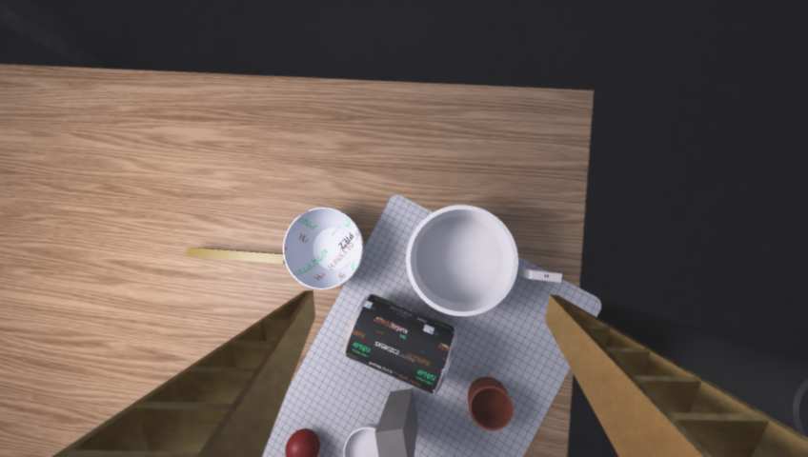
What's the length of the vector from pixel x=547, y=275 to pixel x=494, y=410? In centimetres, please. 17.6
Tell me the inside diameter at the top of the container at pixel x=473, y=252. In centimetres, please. 11.0
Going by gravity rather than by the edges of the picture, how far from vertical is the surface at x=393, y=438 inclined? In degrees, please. 90
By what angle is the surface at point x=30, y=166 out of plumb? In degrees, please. 90
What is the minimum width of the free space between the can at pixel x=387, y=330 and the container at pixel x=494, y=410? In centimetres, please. 3.9
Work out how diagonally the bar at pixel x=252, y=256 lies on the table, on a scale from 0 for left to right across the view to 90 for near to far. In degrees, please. 4
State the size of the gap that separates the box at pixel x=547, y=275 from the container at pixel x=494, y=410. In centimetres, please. 12.5
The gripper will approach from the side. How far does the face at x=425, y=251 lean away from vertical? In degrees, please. 90
